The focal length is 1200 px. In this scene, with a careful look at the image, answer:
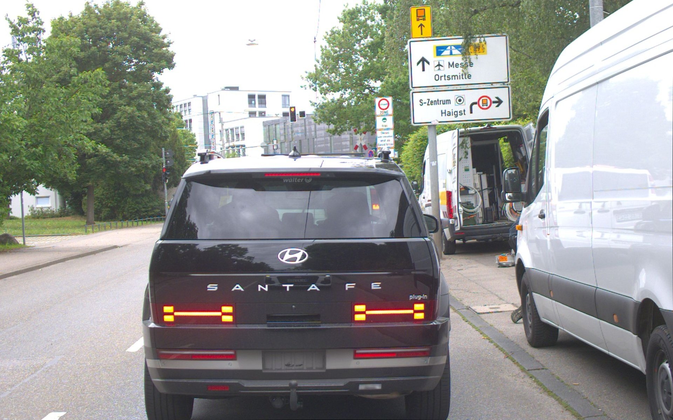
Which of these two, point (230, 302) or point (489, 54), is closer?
point (230, 302)

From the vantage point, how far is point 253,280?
6619 millimetres

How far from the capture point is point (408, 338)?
21.9 feet

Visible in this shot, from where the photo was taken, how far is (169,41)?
2389 inches

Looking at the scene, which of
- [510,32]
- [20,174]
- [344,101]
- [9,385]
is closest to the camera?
[9,385]

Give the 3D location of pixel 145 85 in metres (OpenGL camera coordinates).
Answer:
(-9.39, 5.94, -59.67)

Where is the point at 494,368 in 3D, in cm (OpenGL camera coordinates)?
(136, -137, -1017)

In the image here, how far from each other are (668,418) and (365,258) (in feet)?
6.24

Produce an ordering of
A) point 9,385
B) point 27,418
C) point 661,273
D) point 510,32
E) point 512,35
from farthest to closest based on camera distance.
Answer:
point 510,32 → point 512,35 → point 9,385 → point 27,418 → point 661,273

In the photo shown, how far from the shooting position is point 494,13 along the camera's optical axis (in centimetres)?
2645

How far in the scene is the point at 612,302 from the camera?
776 centimetres

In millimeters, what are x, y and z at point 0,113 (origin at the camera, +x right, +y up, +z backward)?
(-9400, 2572, -33863)

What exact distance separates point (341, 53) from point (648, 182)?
188 feet

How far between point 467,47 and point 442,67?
63 cm

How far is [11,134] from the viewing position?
110 feet

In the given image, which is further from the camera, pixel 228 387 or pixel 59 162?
pixel 59 162

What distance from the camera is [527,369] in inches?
392

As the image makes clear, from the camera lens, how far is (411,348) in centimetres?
674

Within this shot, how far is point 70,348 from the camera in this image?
11.6m

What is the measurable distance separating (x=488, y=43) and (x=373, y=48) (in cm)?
4064

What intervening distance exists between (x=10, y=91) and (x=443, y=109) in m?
14.8

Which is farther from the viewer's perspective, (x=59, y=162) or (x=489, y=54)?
(x=59, y=162)

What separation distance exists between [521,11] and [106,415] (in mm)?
16851
